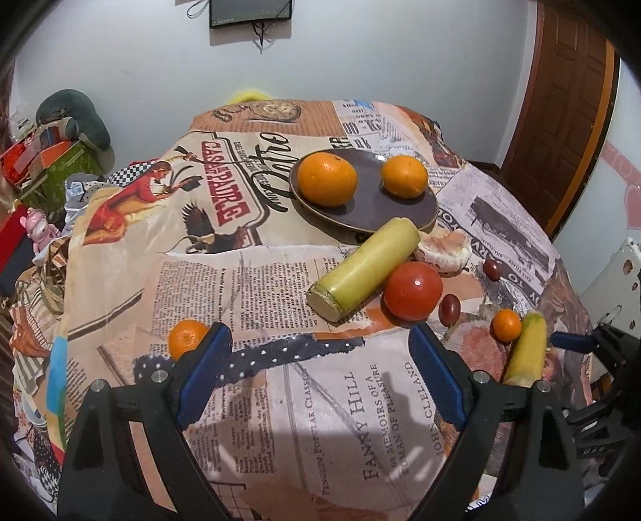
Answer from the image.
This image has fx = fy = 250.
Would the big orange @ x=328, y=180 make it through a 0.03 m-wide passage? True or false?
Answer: false
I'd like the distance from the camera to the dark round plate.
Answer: Along the camera's viewing axis, the dark round plate is 0.293 m out.
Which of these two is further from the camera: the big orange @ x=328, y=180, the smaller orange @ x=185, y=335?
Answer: As for the big orange @ x=328, y=180 and the smaller orange @ x=185, y=335, the farther away is the big orange.
